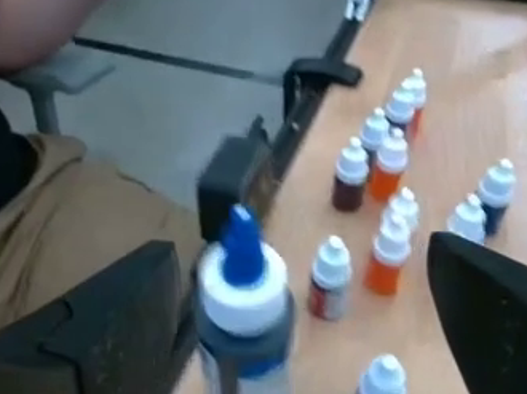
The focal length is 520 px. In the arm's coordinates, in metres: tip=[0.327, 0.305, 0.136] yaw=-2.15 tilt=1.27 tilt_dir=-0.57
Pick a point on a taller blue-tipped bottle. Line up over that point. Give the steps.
Taller blue-tipped bottle: at (241, 329)
Spot straight below the gripper: below the picture
Error right in the picture ~ -0.018 m
Error up in the picture ~ 0.020 m
Picture right, in the arm's axes = (cos(yaw), sin(yaw)) = (cos(-2.15), sin(-2.15)) = (-0.547, -0.837)
Picture up, in the arm's axes = (-sin(yaw), cos(yaw)) = (0.837, -0.547)
Move = error right * picture right + error up * picture up = -0.018 * (-0.547, -0.837) + 0.020 * (0.837, -0.547) = (0.027, 0.004) m
Target = tip + move = (0.327, 0.305) + (0.027, 0.004) = (0.354, 0.309) m
Distance to move = sqrt(0.027**2 + 0.004**2) = 0.027 m
Lined up before the move (within 0.02 m)? 0.027 >= 0.02, so no
